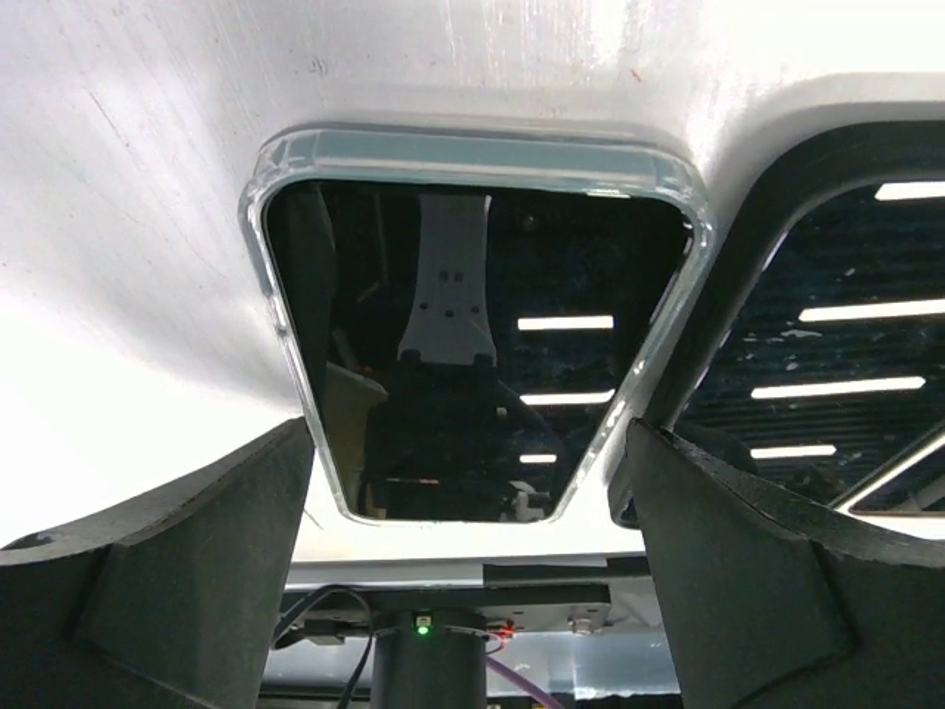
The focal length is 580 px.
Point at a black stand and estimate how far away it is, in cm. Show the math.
Position in the image: (434, 671)
Opposite edges: (374, 659), (483, 659)
Apparent span = 483 - 374 = 109 px
Actual span: about 6.0 cm
Depth = focal length * actual span / apparent span = 580 * 6.0 / 109 = 31.9 cm
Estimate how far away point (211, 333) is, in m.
0.129
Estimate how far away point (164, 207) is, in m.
0.100
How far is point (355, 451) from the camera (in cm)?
15.4
